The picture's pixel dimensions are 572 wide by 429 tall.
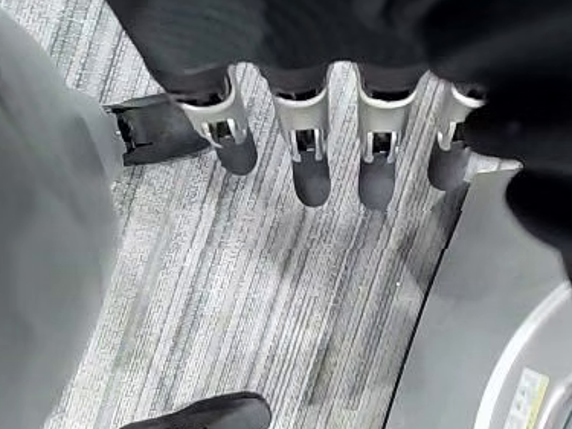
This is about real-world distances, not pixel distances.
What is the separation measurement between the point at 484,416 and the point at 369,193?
34.1 centimetres

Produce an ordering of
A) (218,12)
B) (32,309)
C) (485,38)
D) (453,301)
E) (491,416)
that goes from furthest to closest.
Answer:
1. (453,301)
2. (491,416)
3. (32,309)
4. (218,12)
5. (485,38)

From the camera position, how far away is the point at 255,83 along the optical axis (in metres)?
0.563

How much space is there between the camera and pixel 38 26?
521 mm

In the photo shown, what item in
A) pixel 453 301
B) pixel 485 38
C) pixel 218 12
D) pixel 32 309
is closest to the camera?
pixel 485 38

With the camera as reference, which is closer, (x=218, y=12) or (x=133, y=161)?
(x=218, y=12)

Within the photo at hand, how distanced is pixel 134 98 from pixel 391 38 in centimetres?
49.8

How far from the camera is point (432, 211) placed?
1.981 feet

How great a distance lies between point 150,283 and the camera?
1.834ft

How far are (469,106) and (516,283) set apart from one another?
0.378 m

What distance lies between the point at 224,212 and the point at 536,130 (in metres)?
0.515

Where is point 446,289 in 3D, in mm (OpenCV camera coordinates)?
(194, 90, 552)

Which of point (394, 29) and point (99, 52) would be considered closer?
point (394, 29)

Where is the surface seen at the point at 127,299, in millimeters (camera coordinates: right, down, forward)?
(-173, 97, 557)

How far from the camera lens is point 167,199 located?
1.819ft

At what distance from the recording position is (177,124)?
21.35 inches

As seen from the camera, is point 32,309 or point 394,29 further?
point 32,309

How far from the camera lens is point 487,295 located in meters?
0.468

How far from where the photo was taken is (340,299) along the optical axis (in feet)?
1.946

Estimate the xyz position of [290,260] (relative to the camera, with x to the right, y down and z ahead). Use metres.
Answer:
(0.007, 0.056, 0.579)

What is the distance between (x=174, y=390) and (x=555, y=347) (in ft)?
1.376

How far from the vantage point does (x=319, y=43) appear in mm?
87

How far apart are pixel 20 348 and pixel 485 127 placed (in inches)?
6.78
